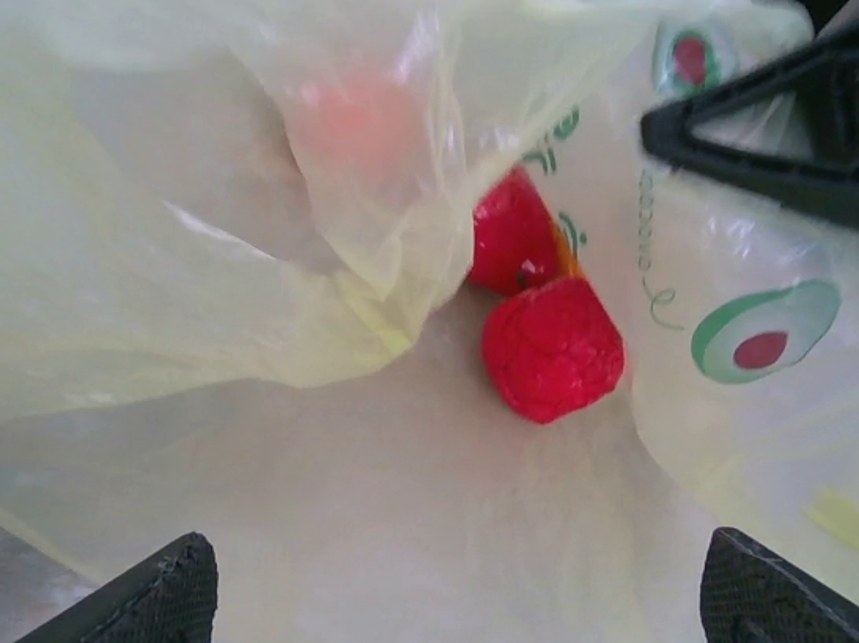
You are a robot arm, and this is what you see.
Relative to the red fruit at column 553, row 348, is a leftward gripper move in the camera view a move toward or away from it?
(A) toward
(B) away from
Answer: B
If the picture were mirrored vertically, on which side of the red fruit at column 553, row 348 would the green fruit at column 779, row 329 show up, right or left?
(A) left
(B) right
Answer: B
